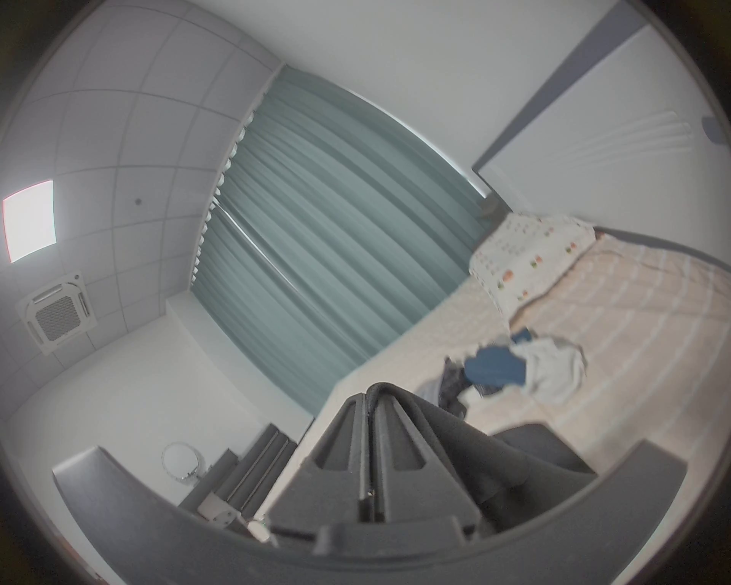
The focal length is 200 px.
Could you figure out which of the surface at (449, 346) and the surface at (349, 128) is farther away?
the surface at (349, 128)
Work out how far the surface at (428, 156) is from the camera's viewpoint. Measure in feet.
about 4.0 feet
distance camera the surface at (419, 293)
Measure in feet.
about 5.1 feet
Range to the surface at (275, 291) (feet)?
about 6.5 feet
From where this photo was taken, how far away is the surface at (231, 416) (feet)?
about 6.8 feet
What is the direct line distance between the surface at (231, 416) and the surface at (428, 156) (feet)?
about 11.8 feet
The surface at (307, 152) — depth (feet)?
about 4.7 feet
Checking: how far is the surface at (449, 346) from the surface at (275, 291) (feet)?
about 5.9 feet
